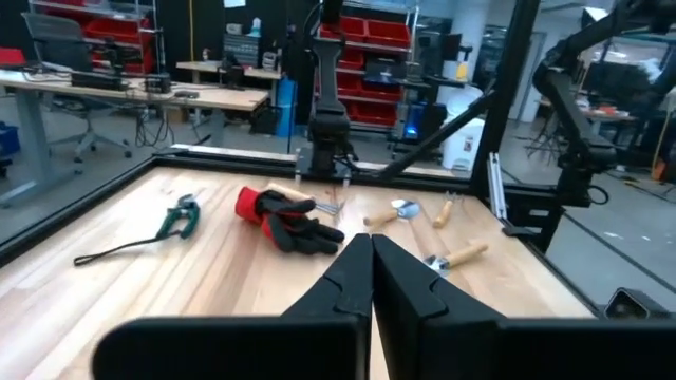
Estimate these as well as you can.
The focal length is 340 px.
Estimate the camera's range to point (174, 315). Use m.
0.35
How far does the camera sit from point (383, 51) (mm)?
4448
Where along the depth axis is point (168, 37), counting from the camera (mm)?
4408
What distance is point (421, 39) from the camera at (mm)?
4298
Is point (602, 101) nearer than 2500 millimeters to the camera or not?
No.
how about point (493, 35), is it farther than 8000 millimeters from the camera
No.
